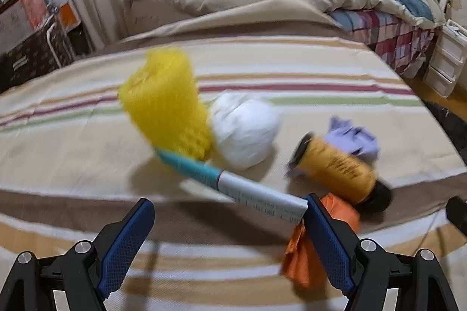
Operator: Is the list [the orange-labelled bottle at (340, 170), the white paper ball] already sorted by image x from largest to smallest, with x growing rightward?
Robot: yes
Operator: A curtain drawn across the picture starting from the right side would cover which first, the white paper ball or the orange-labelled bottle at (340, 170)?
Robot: the orange-labelled bottle
